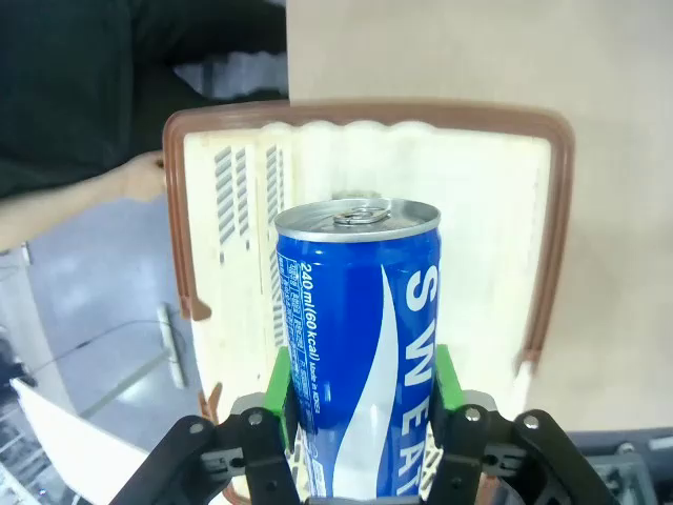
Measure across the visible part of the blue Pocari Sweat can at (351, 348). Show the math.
Actual span ≈ 4.3 cm
Opposite edges: (291, 351), (435, 346)
Apparent span = √((435 − 291)² + (351 − 346)²) = 144 px
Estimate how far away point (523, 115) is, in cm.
16.5
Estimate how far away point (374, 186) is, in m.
0.40
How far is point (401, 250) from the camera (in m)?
0.09
